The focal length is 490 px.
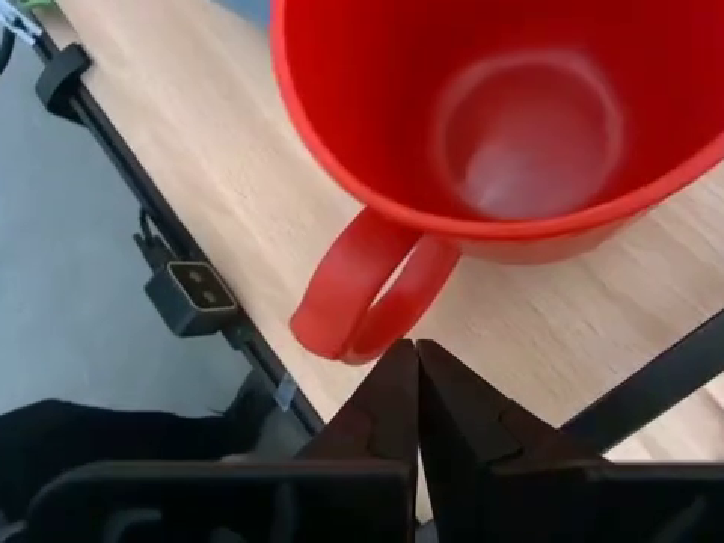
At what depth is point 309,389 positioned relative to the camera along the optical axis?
32.5 cm

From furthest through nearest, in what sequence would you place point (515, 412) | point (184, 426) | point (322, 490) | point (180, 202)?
point (184, 426)
point (180, 202)
point (515, 412)
point (322, 490)

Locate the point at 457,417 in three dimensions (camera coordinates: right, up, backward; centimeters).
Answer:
(1.4, -2.1, -7.2)

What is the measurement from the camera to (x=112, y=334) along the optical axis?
4.613 feet

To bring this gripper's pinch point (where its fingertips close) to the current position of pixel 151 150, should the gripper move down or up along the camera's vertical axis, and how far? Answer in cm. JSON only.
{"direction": "up", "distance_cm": 11.3}

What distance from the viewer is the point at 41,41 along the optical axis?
432 millimetres

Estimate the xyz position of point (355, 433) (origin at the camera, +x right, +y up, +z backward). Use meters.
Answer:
(-0.001, -0.021, -0.064)

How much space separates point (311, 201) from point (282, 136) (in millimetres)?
53

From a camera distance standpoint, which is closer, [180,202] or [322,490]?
[322,490]

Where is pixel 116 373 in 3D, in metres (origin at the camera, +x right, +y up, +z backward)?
(-0.693, -0.288, -1.392)

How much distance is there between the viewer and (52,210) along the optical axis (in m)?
1.504

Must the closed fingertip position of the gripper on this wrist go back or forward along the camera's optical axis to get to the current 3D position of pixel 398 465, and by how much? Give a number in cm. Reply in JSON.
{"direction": "back", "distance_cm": 7.2}

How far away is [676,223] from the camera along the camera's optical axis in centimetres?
14.3

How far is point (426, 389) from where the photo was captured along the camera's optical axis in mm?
87

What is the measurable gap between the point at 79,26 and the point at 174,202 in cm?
18.9

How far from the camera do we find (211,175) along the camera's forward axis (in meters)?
0.362

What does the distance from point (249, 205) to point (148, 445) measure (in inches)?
23.59

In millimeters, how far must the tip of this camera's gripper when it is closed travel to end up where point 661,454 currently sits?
231

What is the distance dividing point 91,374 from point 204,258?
129.1cm

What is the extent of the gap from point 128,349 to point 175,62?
118.5cm

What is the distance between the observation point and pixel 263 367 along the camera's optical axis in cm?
34.4

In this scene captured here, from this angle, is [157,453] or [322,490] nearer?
[322,490]

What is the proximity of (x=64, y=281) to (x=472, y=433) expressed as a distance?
65.97 inches

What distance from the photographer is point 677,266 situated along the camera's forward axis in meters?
0.143

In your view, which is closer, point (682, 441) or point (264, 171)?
point (682, 441)

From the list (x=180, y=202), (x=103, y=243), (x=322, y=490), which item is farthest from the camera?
(x=103, y=243)

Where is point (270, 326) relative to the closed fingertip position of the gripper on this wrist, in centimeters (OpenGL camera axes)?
(-7.6, -1.9, -22.9)
